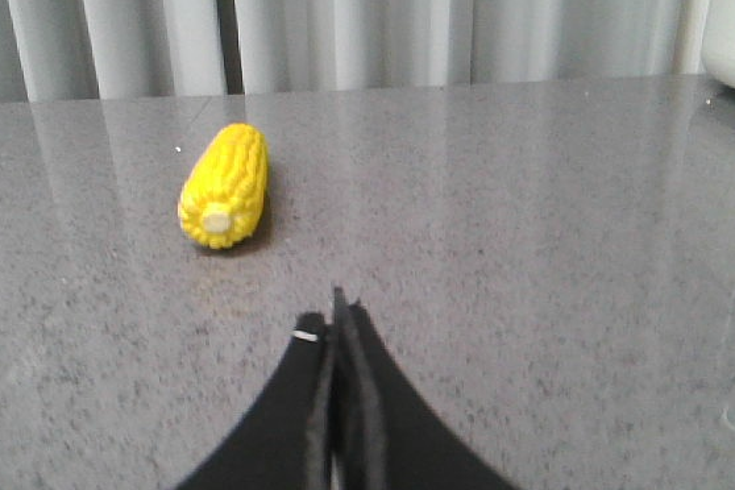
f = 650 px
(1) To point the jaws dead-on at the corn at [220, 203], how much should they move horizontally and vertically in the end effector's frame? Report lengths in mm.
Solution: 65 left; 74 down
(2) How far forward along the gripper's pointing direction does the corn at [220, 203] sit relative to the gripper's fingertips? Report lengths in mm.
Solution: 253
